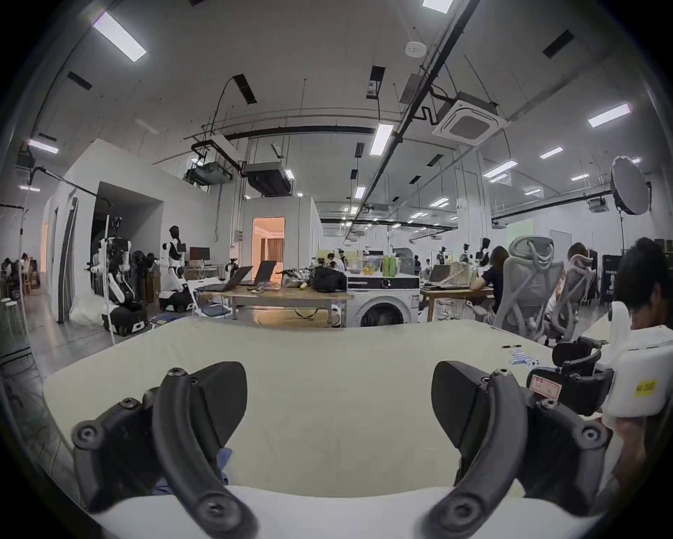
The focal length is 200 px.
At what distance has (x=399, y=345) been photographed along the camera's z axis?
855mm

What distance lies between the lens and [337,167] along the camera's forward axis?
305.37 inches

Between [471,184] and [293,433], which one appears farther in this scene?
[471,184]

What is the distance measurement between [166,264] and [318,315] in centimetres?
300.2

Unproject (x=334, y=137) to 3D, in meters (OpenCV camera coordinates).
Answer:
(-0.089, -4.483, 5.773)

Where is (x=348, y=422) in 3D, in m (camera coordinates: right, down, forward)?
(0.027, 0.360, 0.382)

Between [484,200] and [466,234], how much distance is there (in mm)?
1464

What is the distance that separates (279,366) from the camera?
64.4cm

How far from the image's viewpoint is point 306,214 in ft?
20.749

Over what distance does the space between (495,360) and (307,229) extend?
621.9 cm

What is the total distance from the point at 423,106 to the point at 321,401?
4.465 metres

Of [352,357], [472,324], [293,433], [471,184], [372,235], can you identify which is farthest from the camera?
[372,235]

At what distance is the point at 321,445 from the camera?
306 mm

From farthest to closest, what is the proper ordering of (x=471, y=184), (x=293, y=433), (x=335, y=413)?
(x=471, y=184) > (x=335, y=413) > (x=293, y=433)

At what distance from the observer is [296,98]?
12.521 feet

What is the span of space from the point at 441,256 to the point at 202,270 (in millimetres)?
6901

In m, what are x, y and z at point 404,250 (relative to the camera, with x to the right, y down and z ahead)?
(0.793, -0.229, 2.255)

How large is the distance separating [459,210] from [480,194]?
3.347 ft

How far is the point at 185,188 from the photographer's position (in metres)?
4.035

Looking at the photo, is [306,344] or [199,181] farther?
[199,181]

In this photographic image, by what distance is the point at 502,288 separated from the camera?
48.78 inches

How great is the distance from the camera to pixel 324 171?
7.870 m

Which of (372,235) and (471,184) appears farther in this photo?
(372,235)
